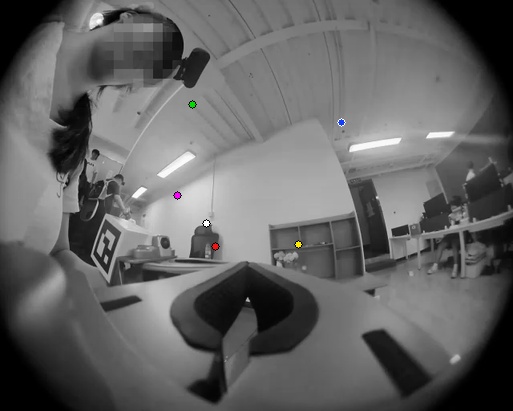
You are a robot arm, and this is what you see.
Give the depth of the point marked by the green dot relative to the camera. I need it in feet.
4.2 feet
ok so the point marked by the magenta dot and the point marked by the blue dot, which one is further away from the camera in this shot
the point marked by the magenta dot
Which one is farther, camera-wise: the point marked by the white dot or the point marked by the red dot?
the point marked by the white dot
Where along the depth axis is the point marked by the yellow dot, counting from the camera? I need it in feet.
4.0 feet
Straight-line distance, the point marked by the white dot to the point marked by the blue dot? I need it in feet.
9.5 feet
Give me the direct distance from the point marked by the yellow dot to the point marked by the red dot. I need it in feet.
3.6 feet
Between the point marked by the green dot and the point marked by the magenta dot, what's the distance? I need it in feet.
6.6 feet
